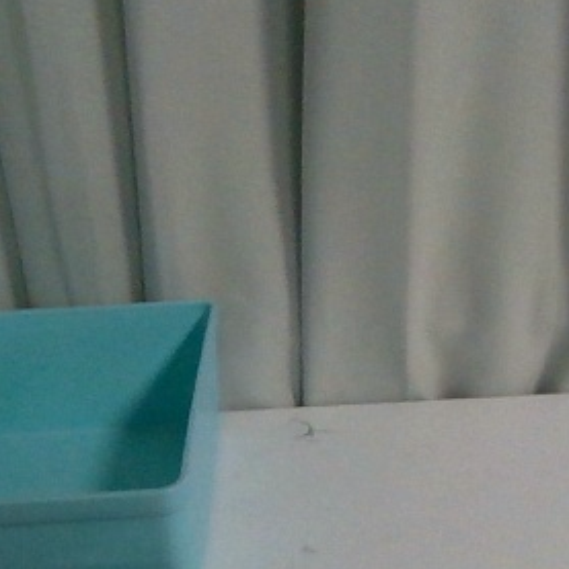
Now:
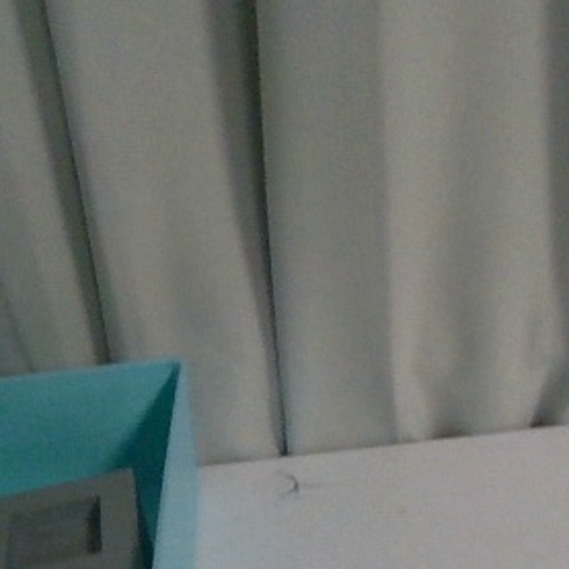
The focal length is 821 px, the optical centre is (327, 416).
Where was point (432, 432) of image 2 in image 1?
[440, 392]
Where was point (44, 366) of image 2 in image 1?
[84, 301]
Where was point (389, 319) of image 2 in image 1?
[407, 275]
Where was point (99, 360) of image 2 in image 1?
[135, 300]
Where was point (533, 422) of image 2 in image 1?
[536, 388]
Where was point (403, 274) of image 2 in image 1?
[423, 233]
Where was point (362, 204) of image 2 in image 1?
[390, 161]
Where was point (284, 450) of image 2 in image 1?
[300, 401]
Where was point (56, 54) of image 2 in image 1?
[125, 2]
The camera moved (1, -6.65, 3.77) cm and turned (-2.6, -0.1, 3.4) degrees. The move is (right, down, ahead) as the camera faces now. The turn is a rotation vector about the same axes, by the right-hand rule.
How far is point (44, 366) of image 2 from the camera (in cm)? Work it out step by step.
Match in image 1: (84, 301)
Lens distortion: small
With the camera's turn undone = (84, 301) rotated by (2.6, 0.1, -3.4) degrees = (76, 278)
Shift in y = 278 - 366 = -88 px
Pixels from centre = 278 - 416 = -138 px
Depth = (focal length × move down - pixels from centre × move ahead) / shift = (821 × (-6.65) - (-138) × 3.77) / (-88) = (-5459.65 - (-520.26)) / (-88) = -4939.39 / (-88) = 56.1 cm
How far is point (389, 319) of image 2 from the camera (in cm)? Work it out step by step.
Match in image 1: (407, 275)
Lens distortion: small
With the camera's turn undone = (407, 275) rotated by (2.6, 0.1, -3.4) degrees = (399, 232)
Shift in y = 232 - 319 = -87 px
Pixels from centre = 232 - 416 = -184 px
Depth = (focal length × move down - pixels from centre × move ahead) / shift = (821 × (-6.65) - (-184) × 3.77) / (-87) = (-5459.65 - (-693.68)) / (-87) = -4765.97 / (-87) = 54.8 cm
